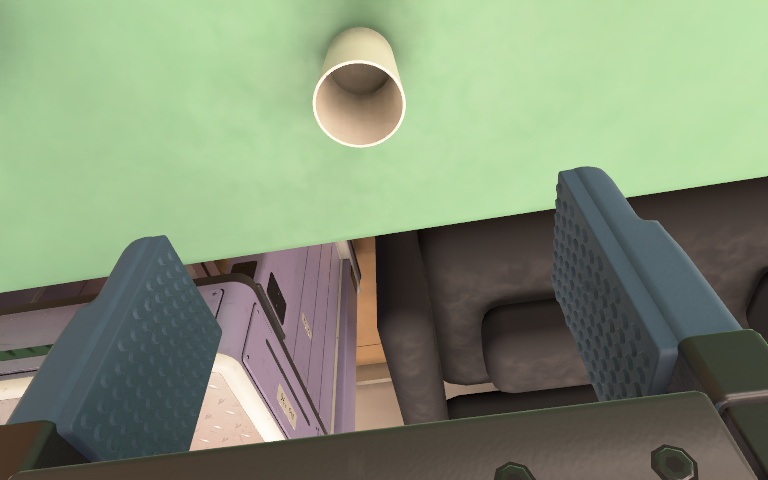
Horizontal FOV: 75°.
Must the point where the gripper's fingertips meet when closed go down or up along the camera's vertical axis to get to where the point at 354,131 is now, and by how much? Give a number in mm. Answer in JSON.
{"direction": "up", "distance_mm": 92}

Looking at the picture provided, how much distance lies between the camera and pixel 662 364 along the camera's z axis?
0.077 metres

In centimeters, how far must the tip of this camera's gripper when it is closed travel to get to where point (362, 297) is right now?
174.0

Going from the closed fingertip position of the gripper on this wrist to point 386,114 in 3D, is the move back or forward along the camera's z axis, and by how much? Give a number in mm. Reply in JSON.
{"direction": "forward", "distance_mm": 274}

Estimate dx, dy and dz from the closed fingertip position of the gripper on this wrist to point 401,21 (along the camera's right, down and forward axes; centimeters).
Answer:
(1.8, -18.7, 28.5)

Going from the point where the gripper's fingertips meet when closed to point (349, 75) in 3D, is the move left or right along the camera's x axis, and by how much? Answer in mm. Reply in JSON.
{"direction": "left", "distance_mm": 26}

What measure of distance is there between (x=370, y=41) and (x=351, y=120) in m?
0.063

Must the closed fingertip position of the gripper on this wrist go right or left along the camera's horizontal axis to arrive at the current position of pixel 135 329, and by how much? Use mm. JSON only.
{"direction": "left", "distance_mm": 48}

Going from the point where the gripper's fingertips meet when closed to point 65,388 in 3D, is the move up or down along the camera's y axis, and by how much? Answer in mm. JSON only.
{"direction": "down", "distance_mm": 21}

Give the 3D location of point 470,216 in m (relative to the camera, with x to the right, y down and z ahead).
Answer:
(0.095, -0.026, 0.550)

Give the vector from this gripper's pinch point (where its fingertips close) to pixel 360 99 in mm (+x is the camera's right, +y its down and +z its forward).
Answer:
(-17, -129, 309)

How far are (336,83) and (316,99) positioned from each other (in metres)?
0.079

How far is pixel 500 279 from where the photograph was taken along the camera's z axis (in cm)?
128.5

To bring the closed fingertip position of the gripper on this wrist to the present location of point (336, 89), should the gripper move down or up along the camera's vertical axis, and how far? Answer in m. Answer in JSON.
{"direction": "up", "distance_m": 0.136}

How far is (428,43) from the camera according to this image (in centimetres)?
42.8

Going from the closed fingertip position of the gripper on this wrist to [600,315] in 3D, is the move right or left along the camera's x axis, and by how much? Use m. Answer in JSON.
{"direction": "right", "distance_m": 0.046}

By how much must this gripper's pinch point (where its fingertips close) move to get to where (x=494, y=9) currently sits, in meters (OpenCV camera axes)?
(0.095, -0.195, 0.281)

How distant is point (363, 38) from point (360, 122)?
0.064m

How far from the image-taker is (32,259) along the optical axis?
1.878 ft

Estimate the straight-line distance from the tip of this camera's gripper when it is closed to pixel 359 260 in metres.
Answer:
1.609
